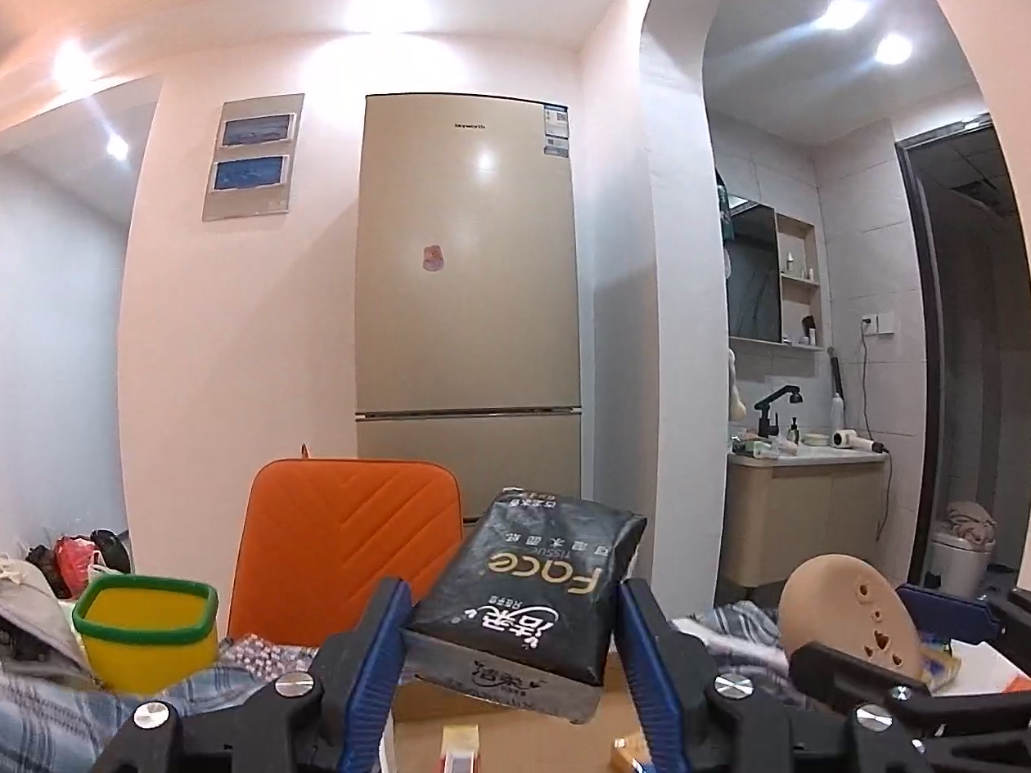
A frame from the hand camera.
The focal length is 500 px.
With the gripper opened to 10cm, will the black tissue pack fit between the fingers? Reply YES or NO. YES
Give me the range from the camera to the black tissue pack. 10.3cm, roughly.
